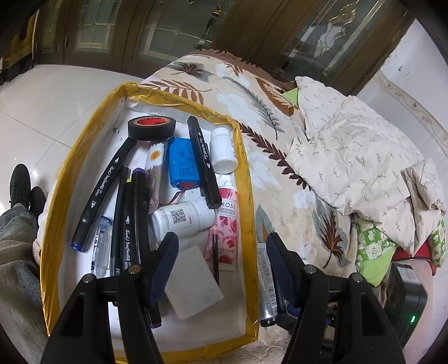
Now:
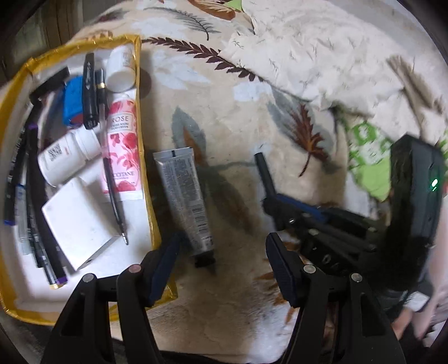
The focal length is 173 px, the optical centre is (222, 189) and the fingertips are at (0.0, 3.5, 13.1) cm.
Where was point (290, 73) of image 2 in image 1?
[330, 186]
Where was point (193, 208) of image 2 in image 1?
[269, 289]
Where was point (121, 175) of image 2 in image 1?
[224, 250]
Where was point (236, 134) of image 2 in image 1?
[293, 235]
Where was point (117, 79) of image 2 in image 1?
[225, 164]
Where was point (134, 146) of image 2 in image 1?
[236, 231]
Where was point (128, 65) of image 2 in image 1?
[235, 155]
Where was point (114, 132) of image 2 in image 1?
[223, 214]
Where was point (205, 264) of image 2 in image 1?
[270, 325]
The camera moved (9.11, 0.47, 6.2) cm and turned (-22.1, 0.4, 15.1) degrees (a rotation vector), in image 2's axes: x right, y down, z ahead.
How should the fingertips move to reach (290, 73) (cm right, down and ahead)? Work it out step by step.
Same point in image 1: (330, 186)
Lens distortion: too large to triangulate
Depth ≈ 21.1 cm
Right of the camera ≈ 10.7 cm
Down from the camera ≈ -18.2 cm
From the fingertips = (right, down, depth) − fingertips = (10.7, -18.2, 21.1) − (0.0, 3.5, 13.1) = (10.7, -21.7, 8.0) cm
Between the fingers? no
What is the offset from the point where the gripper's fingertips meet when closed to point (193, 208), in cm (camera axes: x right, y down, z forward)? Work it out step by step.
Same point in image 1: (269, 289)
Lens distortion: too large to triangulate
Depth ≈ 13.3 cm
Right of the camera = (x − centre x) × depth / focal length = (193 − 222) × 13.3 / 173 = -2.2 cm
Down from the camera = (y − centre y) × depth / focal length = (208 − 189) × 13.3 / 173 = 1.5 cm
From the fingertips = (right, down, depth) − fingertips = (-2.2, 1.5, 13.3) − (0.0, 3.5, 13.1) = (-2.2, -2.0, 0.2) cm
Between the fingers? maybe
